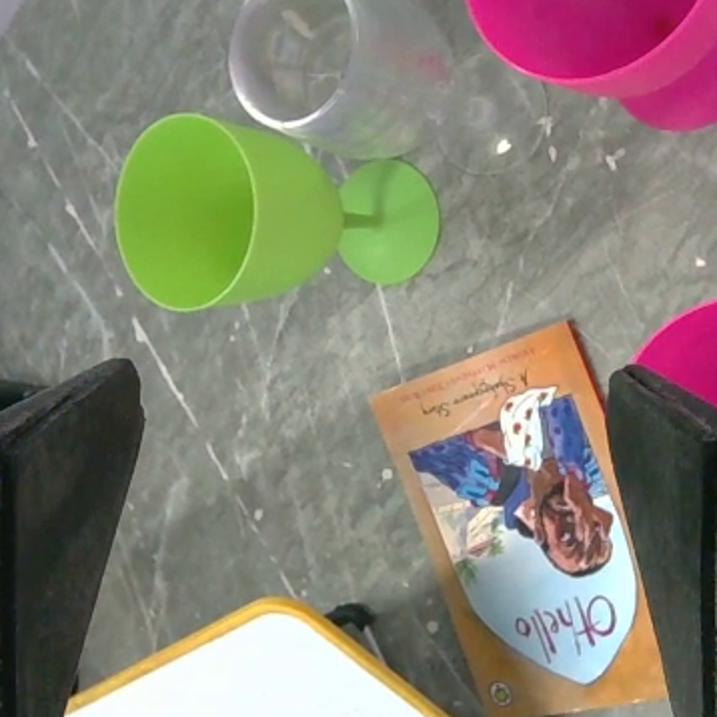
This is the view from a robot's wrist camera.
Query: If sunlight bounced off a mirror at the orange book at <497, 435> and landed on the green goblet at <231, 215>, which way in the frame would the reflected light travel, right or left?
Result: Left.
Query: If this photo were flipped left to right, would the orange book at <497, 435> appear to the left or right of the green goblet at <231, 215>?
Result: Left.
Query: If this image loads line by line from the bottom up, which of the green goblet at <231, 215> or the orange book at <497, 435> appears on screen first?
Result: The orange book.
